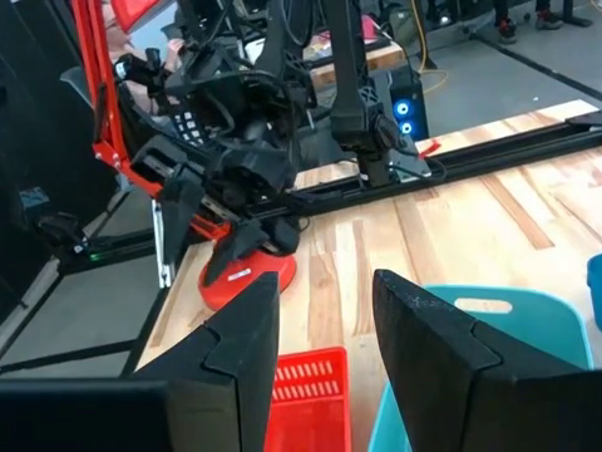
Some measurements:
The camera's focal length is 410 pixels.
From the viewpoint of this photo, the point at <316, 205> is 69.9 cm away.
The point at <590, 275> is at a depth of 36.8 cm.
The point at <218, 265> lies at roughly 39.5 cm from the camera.
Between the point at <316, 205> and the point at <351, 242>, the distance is 11.5 cm.
